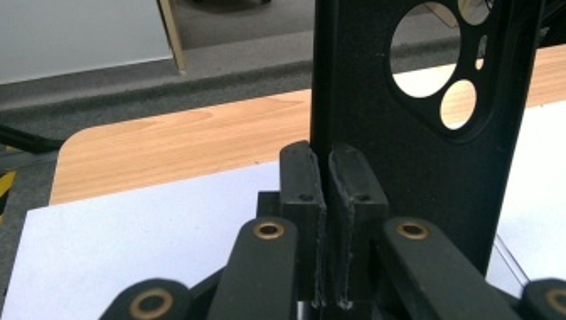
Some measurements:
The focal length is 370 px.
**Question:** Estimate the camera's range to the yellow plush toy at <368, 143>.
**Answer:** I can't answer that: there isn't a yellow plush toy in the photo.

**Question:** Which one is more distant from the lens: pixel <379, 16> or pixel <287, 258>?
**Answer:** Pixel <379, 16>

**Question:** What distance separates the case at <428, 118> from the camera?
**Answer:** 12.6 cm

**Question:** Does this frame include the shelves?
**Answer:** Nope

